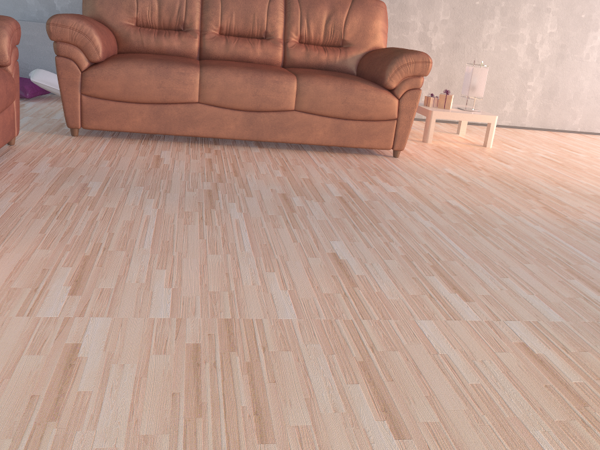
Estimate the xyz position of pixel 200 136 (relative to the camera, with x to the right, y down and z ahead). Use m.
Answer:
(-0.58, -0.52, 3.48)

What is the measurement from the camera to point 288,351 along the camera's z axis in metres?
1.42

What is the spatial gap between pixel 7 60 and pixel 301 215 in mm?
1590

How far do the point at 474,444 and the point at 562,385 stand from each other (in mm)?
368

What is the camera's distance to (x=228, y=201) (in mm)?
2511

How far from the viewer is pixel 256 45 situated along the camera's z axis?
3.93 m

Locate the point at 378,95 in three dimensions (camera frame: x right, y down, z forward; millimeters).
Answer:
(472, -773, 3550)

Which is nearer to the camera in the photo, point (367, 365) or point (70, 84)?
point (367, 365)

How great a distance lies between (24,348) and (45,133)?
7.69 ft

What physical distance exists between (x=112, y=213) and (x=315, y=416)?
4.36 feet

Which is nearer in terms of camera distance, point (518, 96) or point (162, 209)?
point (162, 209)

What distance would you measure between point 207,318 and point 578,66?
5.25 m

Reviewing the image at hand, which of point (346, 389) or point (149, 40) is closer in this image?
point (346, 389)

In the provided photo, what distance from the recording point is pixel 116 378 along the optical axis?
1.25m

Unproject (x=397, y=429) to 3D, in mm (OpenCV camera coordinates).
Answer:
(194, 406, 1182)

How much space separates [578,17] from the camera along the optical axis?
5.41 m

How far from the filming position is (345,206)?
261 cm

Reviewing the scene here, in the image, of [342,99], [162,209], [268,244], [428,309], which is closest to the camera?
[428,309]

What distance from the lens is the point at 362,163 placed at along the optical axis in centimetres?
348

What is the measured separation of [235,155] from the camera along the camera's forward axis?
132 inches

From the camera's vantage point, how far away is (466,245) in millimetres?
2281

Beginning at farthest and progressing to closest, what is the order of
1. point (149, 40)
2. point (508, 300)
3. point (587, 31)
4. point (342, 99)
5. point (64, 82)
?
1. point (587, 31)
2. point (149, 40)
3. point (342, 99)
4. point (64, 82)
5. point (508, 300)

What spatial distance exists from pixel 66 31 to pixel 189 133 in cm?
83
